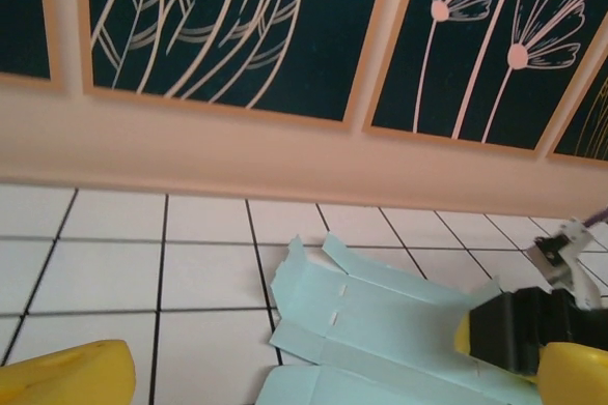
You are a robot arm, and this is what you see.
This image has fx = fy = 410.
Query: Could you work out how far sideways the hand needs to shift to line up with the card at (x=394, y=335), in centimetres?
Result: 6.1 to the right
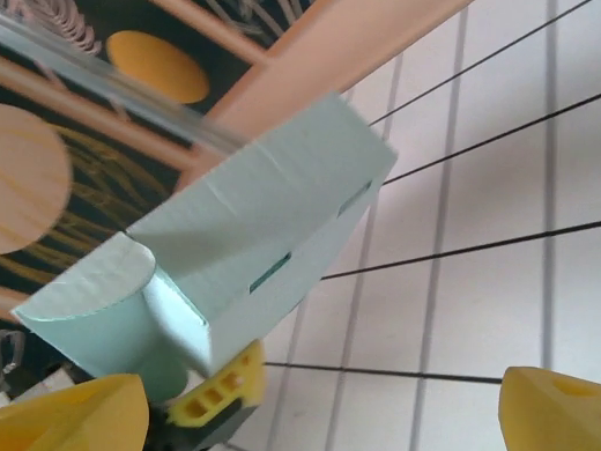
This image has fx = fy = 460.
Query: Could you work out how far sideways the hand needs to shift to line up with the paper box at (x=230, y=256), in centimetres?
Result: 2.8 to the left
